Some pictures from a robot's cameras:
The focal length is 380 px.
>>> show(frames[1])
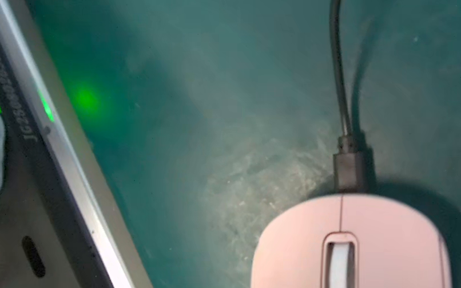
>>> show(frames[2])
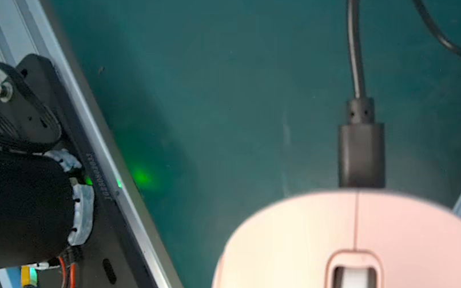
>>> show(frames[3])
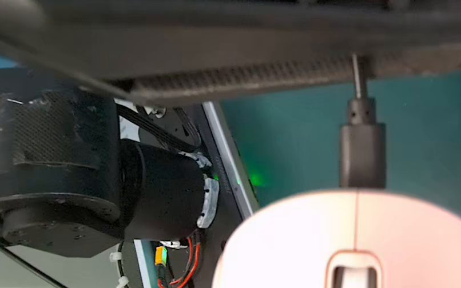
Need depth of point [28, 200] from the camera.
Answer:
About 20.5 cm
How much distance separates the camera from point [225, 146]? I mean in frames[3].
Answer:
About 31.2 cm
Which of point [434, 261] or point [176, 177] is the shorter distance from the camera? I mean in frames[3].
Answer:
Point [434, 261]
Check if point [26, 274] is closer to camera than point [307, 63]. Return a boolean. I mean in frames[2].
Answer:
False
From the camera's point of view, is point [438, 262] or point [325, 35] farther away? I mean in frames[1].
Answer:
Point [325, 35]
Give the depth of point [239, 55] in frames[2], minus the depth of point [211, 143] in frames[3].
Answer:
-8.3 cm
